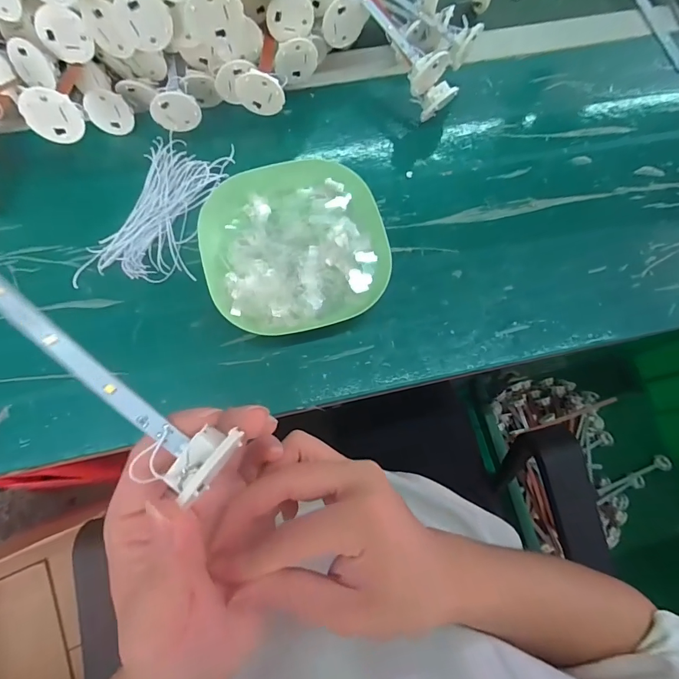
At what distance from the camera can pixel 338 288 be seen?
328 mm

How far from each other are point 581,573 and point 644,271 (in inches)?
9.94

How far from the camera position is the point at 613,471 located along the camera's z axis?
1.17 metres

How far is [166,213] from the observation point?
344mm

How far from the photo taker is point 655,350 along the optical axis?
100.5 centimetres

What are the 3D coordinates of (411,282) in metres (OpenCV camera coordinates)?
(0.061, -0.048, 0.340)

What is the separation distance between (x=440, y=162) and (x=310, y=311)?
190 mm

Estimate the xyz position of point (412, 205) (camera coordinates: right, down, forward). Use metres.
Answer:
(0.065, -0.120, 0.359)

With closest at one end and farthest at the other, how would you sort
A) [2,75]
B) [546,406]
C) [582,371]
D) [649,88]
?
[2,75]
[649,88]
[546,406]
[582,371]

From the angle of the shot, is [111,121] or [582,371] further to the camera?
[582,371]

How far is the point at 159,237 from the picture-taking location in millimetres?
337

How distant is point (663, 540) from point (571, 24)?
4.274ft

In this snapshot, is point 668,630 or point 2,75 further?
point 2,75

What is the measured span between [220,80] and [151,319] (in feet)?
0.68

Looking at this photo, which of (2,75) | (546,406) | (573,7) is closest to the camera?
(2,75)

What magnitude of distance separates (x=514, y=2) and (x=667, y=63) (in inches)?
6.86

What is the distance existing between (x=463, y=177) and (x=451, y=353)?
16.8 centimetres

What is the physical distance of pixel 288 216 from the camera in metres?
0.34

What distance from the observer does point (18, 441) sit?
11.70 inches

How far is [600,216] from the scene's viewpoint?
365mm

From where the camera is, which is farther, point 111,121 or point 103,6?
point 111,121

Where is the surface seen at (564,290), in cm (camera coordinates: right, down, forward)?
(19.2, -4.2, 34.4)

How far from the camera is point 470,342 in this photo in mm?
327
